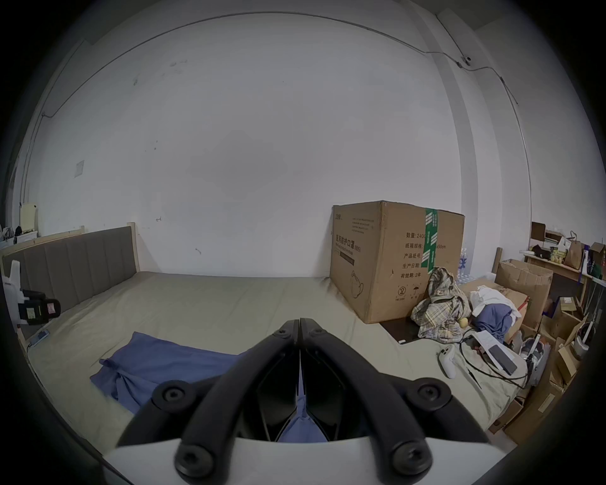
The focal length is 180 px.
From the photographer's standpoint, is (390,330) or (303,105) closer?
(390,330)

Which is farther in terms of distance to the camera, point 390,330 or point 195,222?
point 195,222

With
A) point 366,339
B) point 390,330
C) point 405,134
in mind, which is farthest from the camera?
point 405,134

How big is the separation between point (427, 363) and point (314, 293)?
26.29 inches

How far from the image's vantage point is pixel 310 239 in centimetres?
120.1

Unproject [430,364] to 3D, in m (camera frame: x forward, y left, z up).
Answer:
(0.388, -0.407, -0.386)

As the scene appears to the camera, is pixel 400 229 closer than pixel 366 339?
No

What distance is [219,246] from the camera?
1122 millimetres

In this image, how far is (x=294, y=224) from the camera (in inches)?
46.04

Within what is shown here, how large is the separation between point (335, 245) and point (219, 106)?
4.232 feet

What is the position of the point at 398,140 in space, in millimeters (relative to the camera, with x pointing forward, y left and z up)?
(1156, -761, 823)

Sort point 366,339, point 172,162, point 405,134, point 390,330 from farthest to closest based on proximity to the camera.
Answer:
1. point 405,134
2. point 172,162
3. point 390,330
4. point 366,339

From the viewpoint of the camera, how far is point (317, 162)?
3.669 feet

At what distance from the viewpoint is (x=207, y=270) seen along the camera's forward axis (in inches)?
44.65

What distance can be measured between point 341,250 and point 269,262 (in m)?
0.484

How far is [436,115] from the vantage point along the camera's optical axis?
3.781 feet

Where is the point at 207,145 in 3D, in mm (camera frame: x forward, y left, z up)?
(993, 651, 667)

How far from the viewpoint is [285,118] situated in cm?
103.5

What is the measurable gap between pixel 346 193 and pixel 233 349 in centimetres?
110.7

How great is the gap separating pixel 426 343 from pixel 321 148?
1.227 m

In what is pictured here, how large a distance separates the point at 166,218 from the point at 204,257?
16.03 inches

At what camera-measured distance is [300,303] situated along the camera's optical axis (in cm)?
84.0

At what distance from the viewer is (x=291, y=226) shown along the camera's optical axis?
3.835 ft
